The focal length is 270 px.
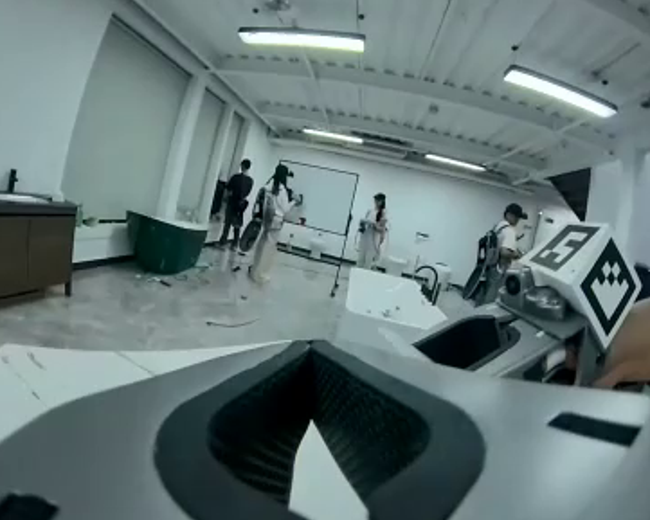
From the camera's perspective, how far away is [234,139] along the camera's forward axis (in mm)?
1854

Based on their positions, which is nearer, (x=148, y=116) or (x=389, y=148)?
(x=148, y=116)

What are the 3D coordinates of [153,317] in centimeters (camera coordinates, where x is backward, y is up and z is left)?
(-106.2, -27.1, 73.5)

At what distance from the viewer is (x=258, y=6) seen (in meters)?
0.859

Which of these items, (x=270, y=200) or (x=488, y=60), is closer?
(x=488, y=60)

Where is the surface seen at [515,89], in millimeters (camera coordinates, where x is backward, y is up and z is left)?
(-1081, 828, -1001)

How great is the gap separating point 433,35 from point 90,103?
1.578 metres

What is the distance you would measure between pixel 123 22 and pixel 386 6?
4.004 feet

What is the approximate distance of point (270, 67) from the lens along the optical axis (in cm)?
129.7

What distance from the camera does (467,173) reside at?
189.5 centimetres

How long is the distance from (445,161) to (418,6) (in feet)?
4.159

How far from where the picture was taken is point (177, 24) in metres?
0.952

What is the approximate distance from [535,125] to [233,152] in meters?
2.011

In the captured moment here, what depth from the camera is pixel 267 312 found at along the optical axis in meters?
1.410

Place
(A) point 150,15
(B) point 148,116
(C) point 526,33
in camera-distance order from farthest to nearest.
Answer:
(B) point 148,116
(A) point 150,15
(C) point 526,33

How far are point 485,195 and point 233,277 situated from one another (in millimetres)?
1930

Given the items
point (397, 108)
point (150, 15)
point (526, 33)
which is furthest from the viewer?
point (397, 108)

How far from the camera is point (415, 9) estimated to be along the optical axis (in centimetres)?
75.9

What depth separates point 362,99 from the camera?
154.9cm

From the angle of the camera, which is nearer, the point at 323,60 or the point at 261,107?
the point at 323,60

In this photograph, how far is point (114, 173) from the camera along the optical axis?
1.173m

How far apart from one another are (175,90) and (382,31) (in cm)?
127.5

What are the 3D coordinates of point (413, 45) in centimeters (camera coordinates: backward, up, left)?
(-98.5, 95.2, -42.5)
